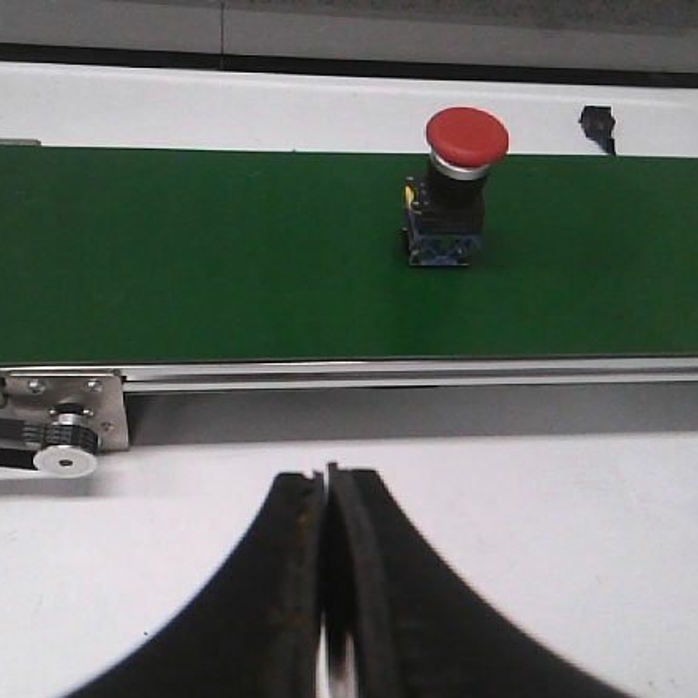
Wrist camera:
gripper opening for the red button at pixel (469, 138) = 36 millimetres
